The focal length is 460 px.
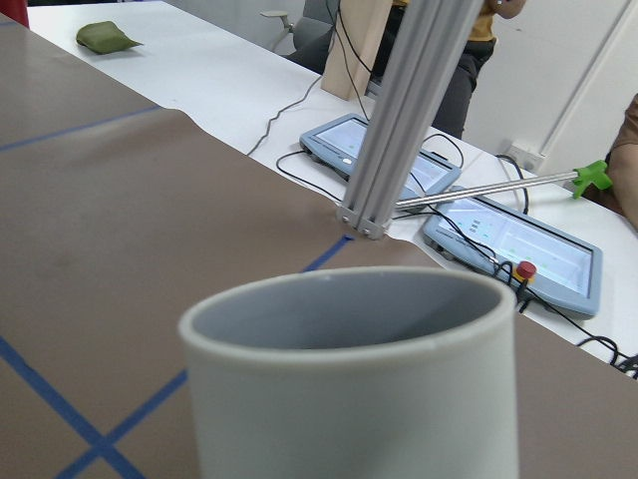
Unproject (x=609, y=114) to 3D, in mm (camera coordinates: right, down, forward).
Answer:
(1298, -555, 2062)

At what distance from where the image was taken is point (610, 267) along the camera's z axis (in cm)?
87.7

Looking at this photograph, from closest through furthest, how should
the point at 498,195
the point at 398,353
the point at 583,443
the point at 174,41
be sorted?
the point at 398,353
the point at 583,443
the point at 498,195
the point at 174,41

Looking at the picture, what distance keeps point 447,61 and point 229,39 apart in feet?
3.749

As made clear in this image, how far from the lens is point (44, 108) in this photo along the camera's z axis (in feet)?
2.195

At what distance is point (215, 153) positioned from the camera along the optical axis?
0.675 meters

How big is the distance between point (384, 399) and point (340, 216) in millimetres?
499

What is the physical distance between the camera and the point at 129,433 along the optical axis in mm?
340

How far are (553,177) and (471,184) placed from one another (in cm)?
16.6

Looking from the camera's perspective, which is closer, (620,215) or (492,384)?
(492,384)

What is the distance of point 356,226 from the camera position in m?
0.594

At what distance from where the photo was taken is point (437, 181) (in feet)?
3.024

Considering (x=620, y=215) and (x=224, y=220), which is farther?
(x=620, y=215)

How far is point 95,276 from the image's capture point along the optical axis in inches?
17.63

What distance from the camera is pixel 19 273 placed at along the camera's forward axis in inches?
16.89

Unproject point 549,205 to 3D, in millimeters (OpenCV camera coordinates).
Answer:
(512, -73, 1028)

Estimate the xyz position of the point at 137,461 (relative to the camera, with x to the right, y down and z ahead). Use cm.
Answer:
(-13.0, 15.8, 32.6)

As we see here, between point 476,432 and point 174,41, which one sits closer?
point 476,432

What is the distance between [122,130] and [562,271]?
2.419 feet

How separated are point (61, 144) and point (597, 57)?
2.166 m

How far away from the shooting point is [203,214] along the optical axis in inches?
22.07

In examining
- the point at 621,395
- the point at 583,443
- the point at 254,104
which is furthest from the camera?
the point at 254,104

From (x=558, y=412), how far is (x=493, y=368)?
40.2 centimetres
